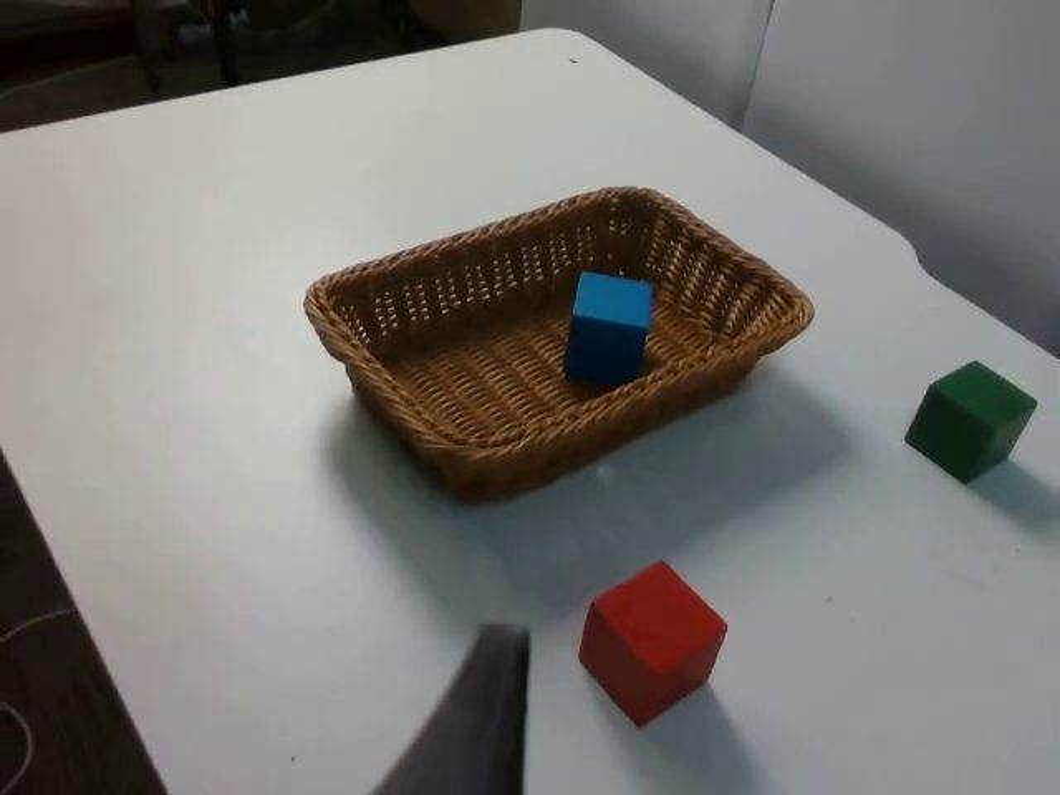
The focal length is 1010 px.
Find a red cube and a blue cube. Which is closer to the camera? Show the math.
Red cube: at (653, 636), depth ≈ 47.3 cm
Blue cube: at (613, 307), depth ≈ 64.5 cm
Compare the depths: 47.3 < 64.5
Closer: red cube
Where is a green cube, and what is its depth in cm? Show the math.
Pixel: (973, 414)
Opposite edges: (939, 465), (998, 377)
Span in pixels = sqrt((998 - 939)^2 + (465 - 377)^2) = 106 px
Real span ≈ 6.7 cm
Depth = focal length * real span / span in pixels = 1010 * 6.7 / 106 = 63.8 cm
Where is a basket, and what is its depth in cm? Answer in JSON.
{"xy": [448, 330], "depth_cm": 69.7}
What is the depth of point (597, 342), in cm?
64.6
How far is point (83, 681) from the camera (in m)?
1.335
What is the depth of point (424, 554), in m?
0.564
